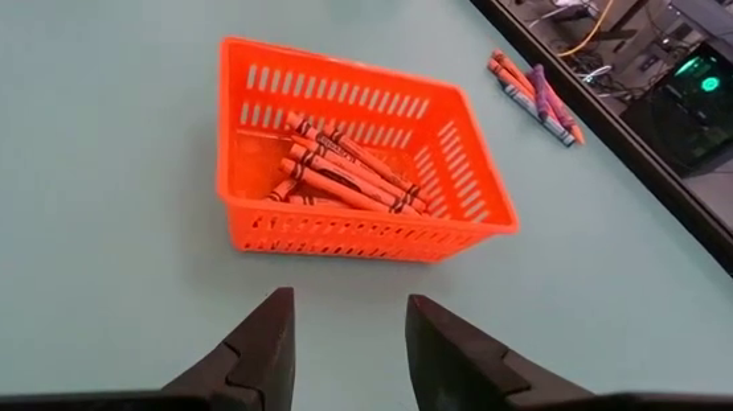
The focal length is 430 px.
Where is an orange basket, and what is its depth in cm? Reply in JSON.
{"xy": [402, 112], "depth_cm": 27.6}
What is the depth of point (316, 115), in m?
0.269
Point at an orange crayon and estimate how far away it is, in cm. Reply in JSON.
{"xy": [299, 172], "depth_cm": 24.2}
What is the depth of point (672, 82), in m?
2.096
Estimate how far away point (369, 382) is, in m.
0.206
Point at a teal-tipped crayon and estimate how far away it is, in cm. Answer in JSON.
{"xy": [511, 90], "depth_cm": 39.2}
